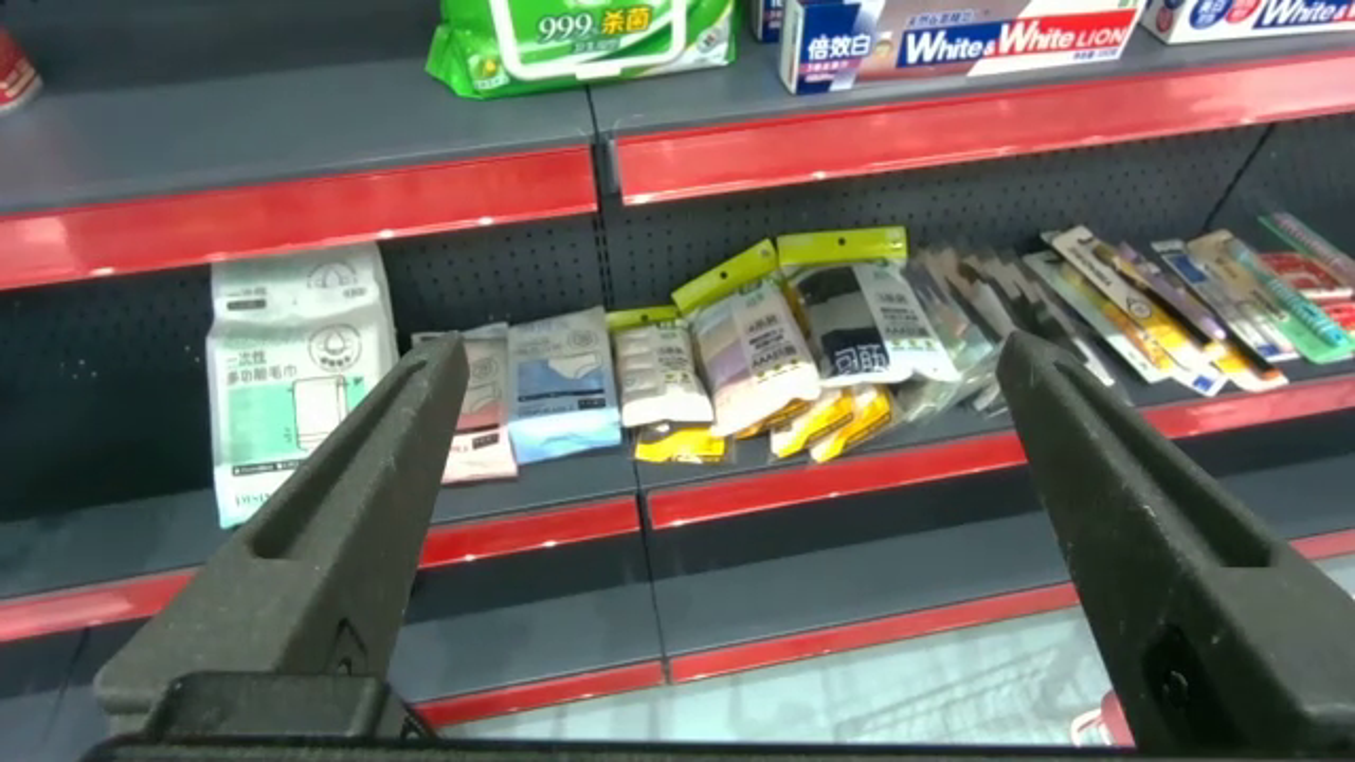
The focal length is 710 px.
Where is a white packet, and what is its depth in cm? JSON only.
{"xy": [303, 335], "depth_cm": 74.4}
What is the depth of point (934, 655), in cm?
109.3
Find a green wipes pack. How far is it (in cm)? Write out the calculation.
Position in the image: (515, 45)
Edge pixels: (432, 49), (733, 49)
Apparent span = 733 - 432 = 301 px
Real span ≈ 20.1 cm
Distance from the camera = focal length * real span / apparent span = 710 * 20.1 / 301 = 47.4 cm
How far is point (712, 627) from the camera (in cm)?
105.4
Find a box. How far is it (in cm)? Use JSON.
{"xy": [858, 43], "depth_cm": 43.6}
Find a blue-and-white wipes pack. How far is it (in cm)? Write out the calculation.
Position in the image: (562, 382)
Edge pixels: (514, 392), (612, 378)
Apparent span = sqrt((612 - 514)^2 + (392 - 378)^2) = 99 px
Real span ≈ 11.0 cm
Distance from the camera = focal length * real span / apparent span = 710 * 11.0 / 99 = 78.9 cm
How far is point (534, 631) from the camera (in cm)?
106.2
